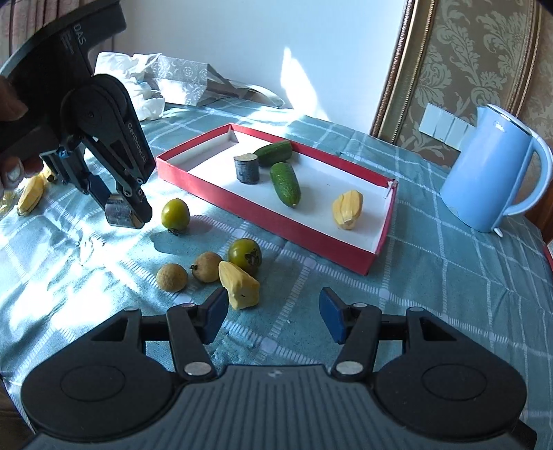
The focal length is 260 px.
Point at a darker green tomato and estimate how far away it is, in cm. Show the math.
Location: (245, 256)
Edge pixels: (231, 244), (261, 263)
Apparent span = sqrt((261 - 231)**2 + (263 - 244)**2) = 36 px
True span ~ 3.4 cm
Distance = focal length * true span / apparent span = 260 * 3.4 / 36 = 24.6 cm
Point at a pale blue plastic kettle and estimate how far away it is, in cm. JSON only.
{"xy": [491, 173], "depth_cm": 33.9}
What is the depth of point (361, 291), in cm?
26.1
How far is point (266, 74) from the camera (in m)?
0.77
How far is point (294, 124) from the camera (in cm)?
58.3
